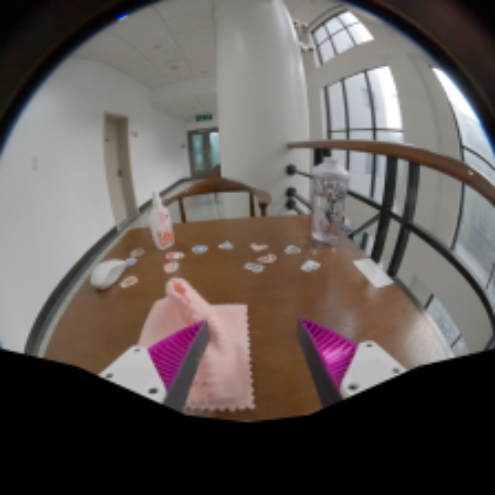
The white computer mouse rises 4cm from the tabletop.
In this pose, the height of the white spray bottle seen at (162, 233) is 13cm.
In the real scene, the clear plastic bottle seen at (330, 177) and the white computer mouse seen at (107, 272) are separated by 51cm, point to point.
